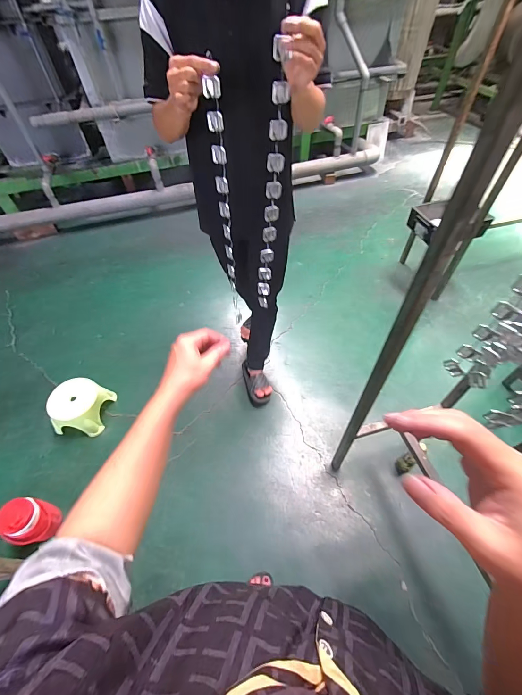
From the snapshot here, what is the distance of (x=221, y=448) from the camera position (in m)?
1.407

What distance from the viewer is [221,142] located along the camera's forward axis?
666 mm

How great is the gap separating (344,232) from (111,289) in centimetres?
176.3

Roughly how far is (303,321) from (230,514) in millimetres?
1131

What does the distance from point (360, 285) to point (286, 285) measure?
484 millimetres

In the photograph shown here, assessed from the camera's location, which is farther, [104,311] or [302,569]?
[104,311]

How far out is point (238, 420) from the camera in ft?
4.773

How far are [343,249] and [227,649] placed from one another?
2.375 meters

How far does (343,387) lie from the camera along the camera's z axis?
1537 millimetres

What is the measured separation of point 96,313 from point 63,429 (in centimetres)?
73.4

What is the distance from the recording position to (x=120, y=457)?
35.6 centimetres

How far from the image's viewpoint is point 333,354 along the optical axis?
171.5cm

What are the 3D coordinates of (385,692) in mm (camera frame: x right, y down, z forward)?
(90, 250, 224)

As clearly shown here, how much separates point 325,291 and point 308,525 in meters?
1.359

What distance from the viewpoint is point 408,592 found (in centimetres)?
107.7

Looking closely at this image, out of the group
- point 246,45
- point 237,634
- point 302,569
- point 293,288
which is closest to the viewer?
point 237,634

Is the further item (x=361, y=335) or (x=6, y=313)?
(x=6, y=313)

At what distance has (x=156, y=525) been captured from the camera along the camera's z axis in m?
1.224

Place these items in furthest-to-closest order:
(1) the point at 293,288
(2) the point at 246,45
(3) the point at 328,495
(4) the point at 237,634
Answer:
(1) the point at 293,288, (3) the point at 328,495, (2) the point at 246,45, (4) the point at 237,634

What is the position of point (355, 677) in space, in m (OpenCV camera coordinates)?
(0.067, 0.236, 0.222)

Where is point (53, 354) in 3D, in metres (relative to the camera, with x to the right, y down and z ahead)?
(-1.200, 0.042, 1.790)

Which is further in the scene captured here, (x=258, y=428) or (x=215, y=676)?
(x=258, y=428)

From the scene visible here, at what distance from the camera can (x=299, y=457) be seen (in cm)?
136.4
